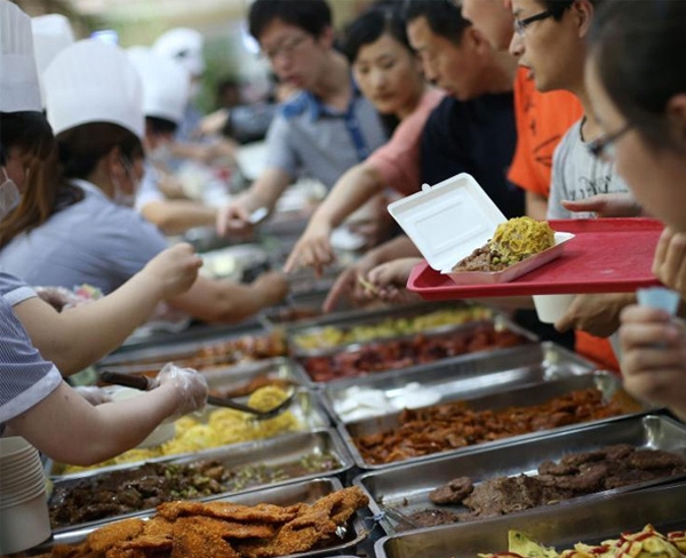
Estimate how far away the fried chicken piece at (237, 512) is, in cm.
187.4
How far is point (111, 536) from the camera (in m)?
1.81
